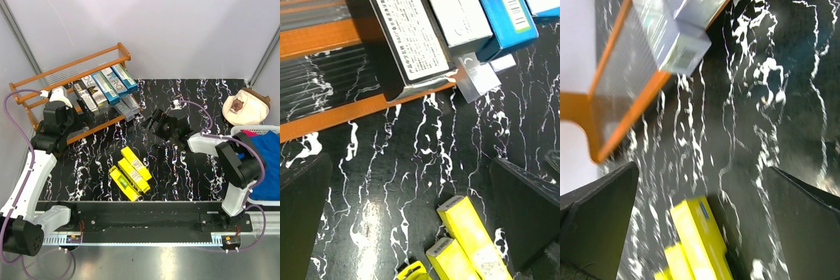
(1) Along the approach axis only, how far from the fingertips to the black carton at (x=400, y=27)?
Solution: 11 centimetres
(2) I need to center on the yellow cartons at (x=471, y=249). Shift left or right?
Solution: right
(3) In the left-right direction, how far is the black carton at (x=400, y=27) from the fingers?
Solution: left by 1 centimetre
